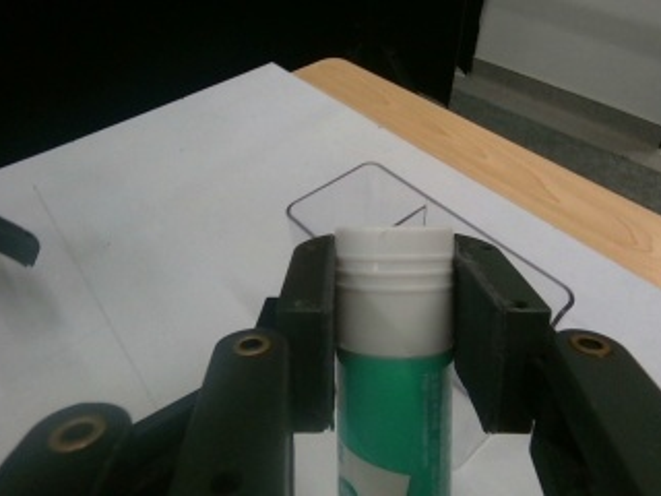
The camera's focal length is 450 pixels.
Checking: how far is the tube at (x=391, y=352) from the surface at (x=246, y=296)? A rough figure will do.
10 in
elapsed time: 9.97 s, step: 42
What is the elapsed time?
9.97 s
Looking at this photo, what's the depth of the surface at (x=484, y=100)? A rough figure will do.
68 in
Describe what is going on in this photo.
A black gripper is holding a green tube with a white top above a table. Behind the tube is a clear container with a dark rim, sitting on a white surface. The table has a light wood edge, and the background is partly very dark.
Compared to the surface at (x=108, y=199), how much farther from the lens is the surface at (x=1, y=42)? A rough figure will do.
14 in
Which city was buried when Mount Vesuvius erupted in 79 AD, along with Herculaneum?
Pompeii
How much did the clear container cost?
The photo can't show that.
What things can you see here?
A black gripper, a green and white tube, a clear container, and a table with a white covering and a wood edge.
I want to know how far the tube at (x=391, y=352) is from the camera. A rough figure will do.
3 in
